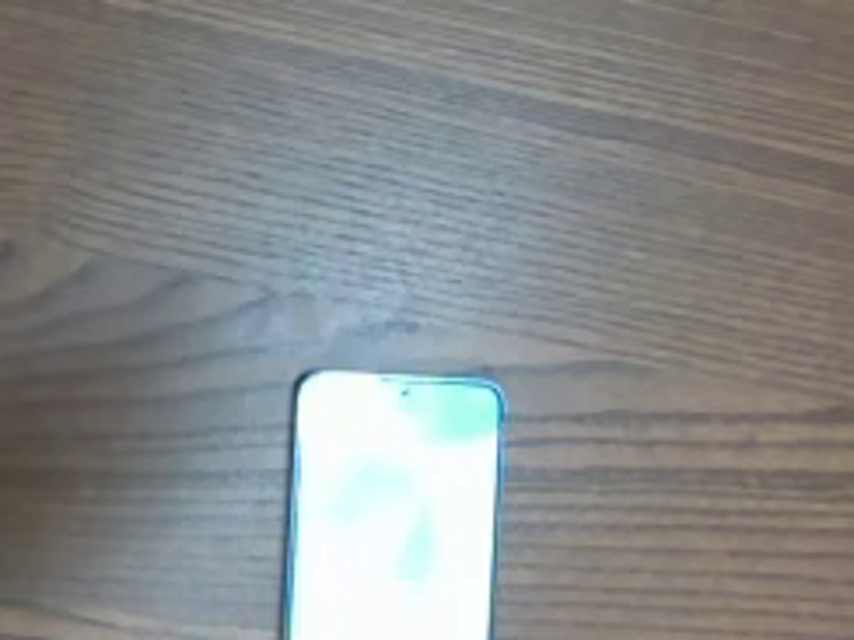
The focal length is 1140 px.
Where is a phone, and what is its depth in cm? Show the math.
Position in the image: (400, 435)
Endpoints: (288, 597), (490, 606)
Size in pixels = √((490 - 288)² + (606 - 597)²) = 202 px
Actual size ≈ 7.3 cm
Distance = focal length × actual size / size in pixels = 1140 × 7.3 / 202 = 41.2 cm
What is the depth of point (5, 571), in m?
0.388
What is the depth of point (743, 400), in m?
0.434
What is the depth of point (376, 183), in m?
0.416
